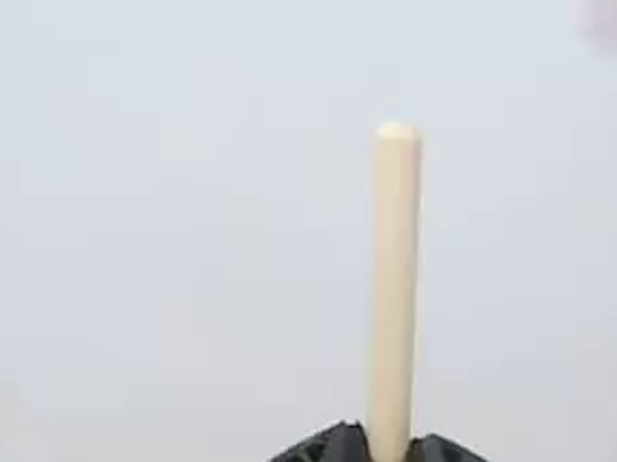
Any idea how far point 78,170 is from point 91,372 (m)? Just about 0.111 m.
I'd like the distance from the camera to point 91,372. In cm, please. Roughly 53.9 cm.
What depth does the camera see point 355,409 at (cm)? Roughly 49.6 cm from the viewpoint.
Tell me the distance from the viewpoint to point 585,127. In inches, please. Maybe 16.5 in.
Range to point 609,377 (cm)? 45.0 cm or so.
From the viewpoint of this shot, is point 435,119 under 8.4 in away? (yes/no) No.
